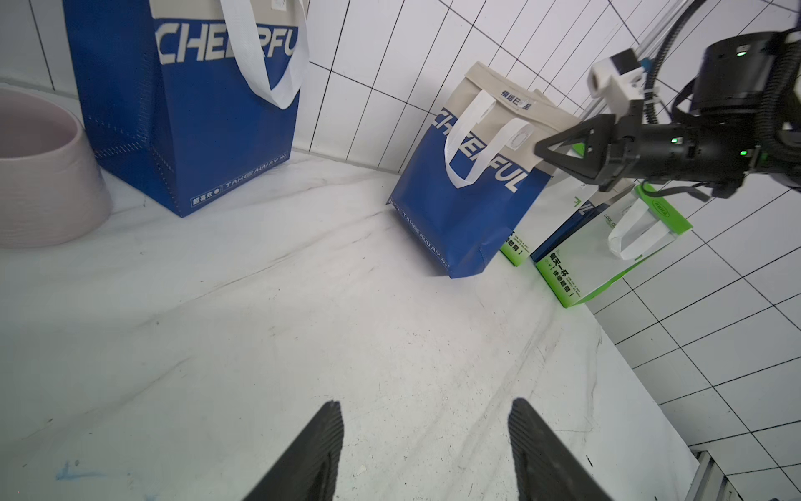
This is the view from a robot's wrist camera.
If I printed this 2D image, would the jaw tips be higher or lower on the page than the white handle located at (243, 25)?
lower
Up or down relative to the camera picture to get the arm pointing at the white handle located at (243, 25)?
up
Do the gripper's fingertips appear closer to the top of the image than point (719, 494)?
yes
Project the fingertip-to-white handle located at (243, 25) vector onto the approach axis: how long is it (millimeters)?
258 millimeters
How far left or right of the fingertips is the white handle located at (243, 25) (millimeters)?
159 millimeters to the left
